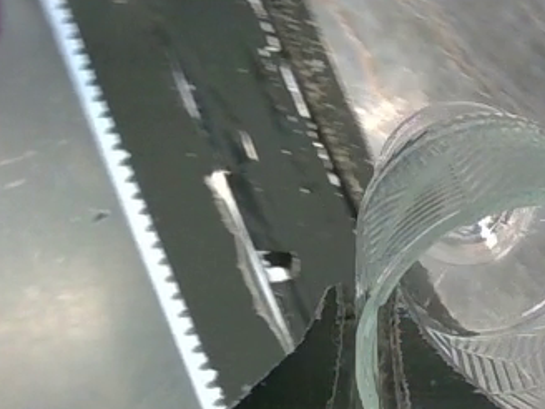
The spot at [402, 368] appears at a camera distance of 0.09 m.
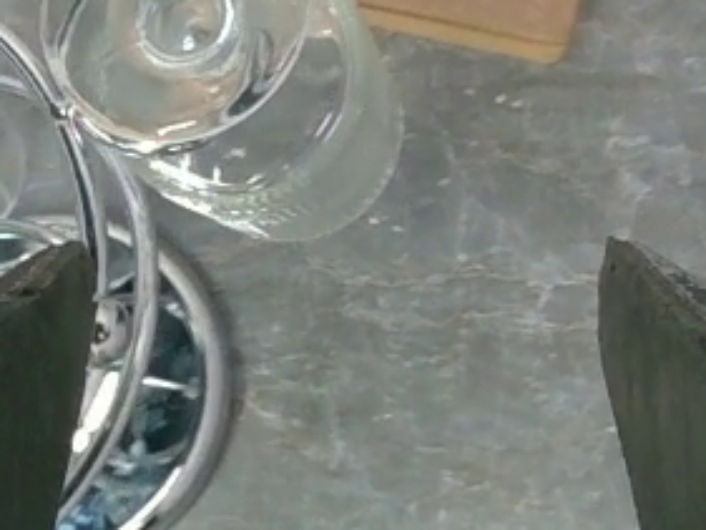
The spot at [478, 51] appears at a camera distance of 0.48 m.
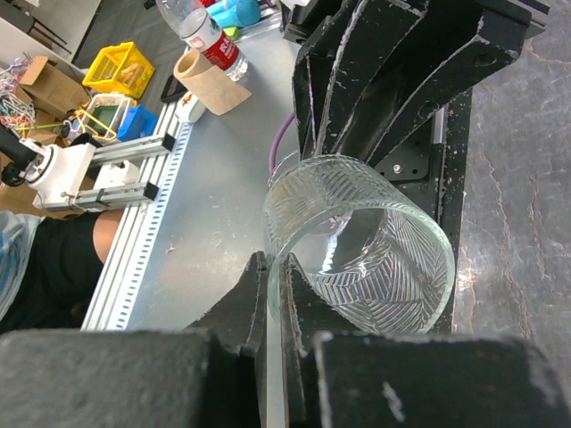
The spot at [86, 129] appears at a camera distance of 2.48 m.
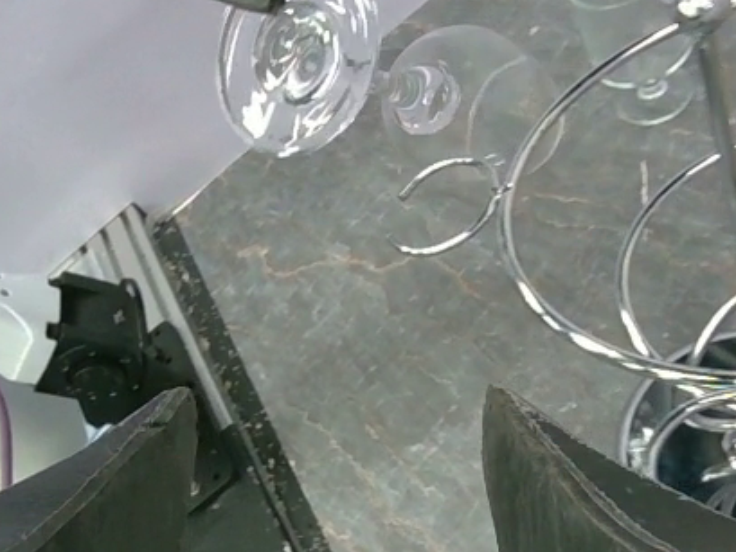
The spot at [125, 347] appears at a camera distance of 0.54 m.
